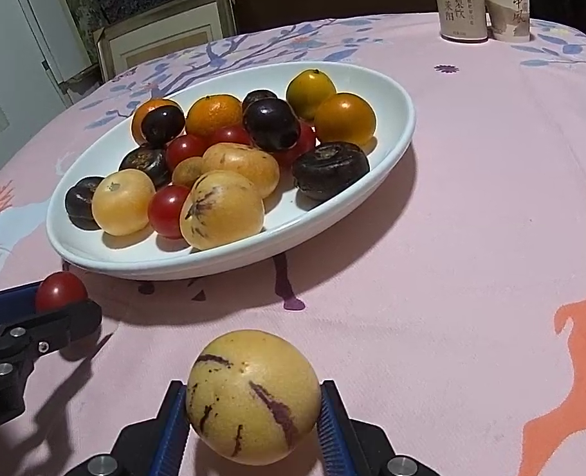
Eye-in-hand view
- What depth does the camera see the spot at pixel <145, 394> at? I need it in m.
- About 0.154 meters.
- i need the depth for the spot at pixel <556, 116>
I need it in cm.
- About 26.0 centimeters.
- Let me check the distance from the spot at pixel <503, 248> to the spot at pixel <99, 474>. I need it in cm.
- About 18.7 centimeters.
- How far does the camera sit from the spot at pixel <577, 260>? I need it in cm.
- About 15.8 centimeters.
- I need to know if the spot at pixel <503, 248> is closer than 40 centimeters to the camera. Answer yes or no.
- Yes.
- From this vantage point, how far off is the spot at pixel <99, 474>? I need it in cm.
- About 6.3 centimeters.
